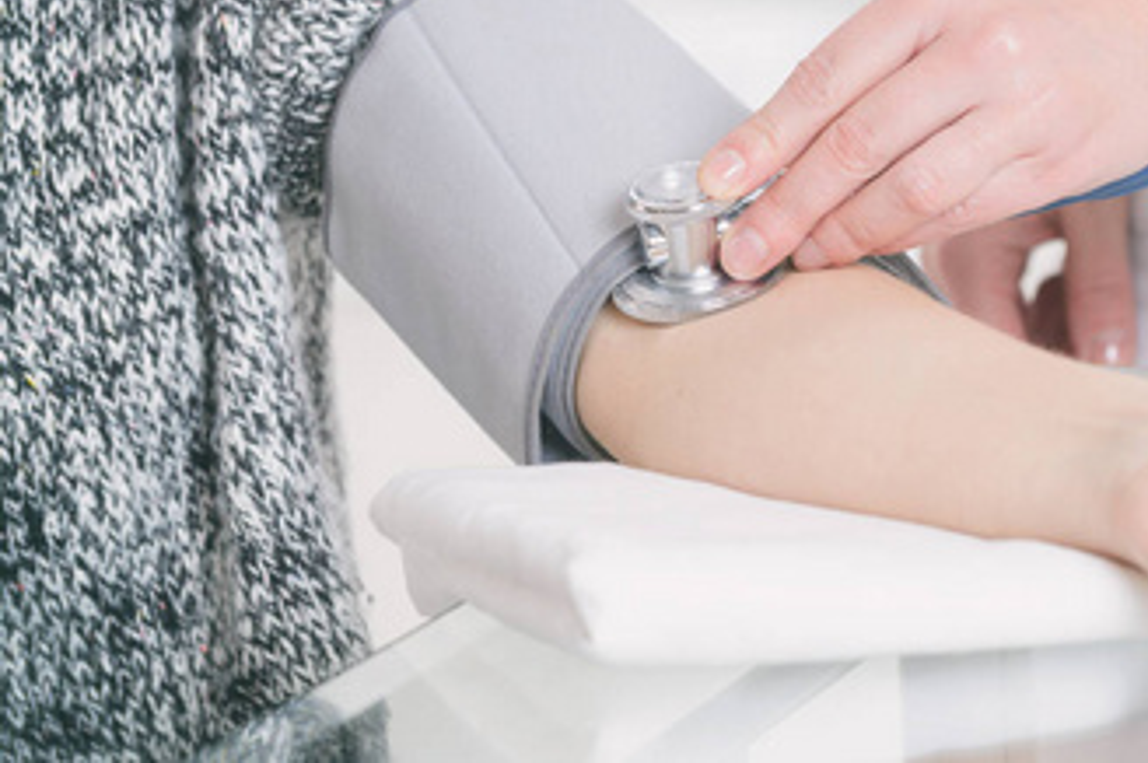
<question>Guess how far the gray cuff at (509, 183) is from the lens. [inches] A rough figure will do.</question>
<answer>32 in</answer>
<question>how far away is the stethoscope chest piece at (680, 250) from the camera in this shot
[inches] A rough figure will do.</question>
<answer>31 in</answer>
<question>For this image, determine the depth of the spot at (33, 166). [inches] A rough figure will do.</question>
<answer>32 in</answer>
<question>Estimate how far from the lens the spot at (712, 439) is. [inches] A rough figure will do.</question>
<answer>31 in</answer>
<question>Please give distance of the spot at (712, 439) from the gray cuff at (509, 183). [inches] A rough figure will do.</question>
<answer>4 in</answer>
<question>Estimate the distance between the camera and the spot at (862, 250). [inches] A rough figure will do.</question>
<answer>33 in</answer>
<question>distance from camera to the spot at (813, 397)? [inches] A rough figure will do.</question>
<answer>30 in</answer>
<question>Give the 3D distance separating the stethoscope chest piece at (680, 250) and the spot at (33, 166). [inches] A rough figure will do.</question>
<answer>8 in</answer>
